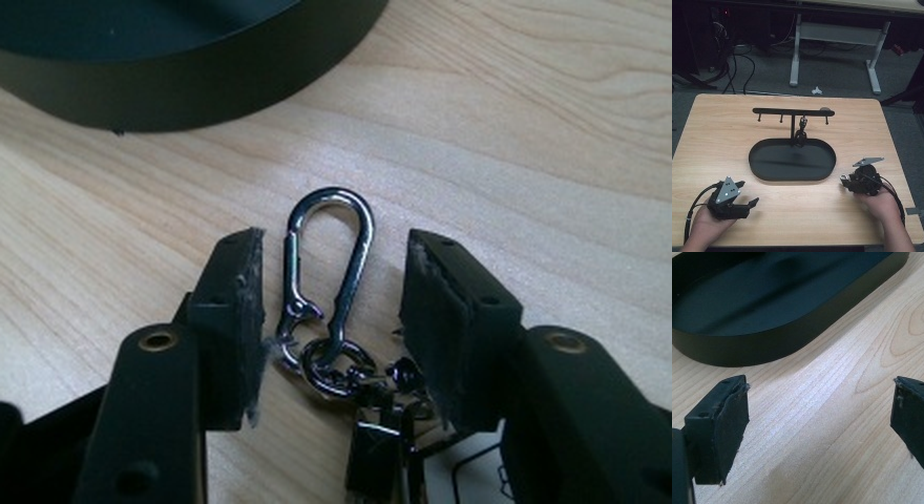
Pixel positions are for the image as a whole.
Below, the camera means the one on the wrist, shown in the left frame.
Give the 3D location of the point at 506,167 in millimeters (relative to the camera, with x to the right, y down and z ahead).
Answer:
(45, -22, 124)

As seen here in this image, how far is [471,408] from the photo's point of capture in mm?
74

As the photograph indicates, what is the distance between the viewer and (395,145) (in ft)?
0.412

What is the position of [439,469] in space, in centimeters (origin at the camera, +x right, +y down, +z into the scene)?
(1.9, 4.0, 8.5)

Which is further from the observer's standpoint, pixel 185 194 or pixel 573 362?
pixel 185 194

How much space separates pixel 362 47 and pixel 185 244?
0.077 metres

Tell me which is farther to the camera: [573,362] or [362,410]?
[362,410]

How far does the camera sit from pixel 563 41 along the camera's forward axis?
0.136 m

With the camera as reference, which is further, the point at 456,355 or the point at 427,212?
the point at 427,212

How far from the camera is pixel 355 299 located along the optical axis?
11.3cm

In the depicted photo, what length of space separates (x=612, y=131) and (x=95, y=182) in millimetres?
141

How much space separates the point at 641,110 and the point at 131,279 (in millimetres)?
143

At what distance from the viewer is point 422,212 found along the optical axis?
120 millimetres

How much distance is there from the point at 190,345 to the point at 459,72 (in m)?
0.109

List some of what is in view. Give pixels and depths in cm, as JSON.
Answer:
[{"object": "silver carabiner clip", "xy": [330, 274], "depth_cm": 11.5}]

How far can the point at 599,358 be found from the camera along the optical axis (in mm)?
66

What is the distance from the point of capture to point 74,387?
0.105 m

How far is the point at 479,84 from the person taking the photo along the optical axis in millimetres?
132
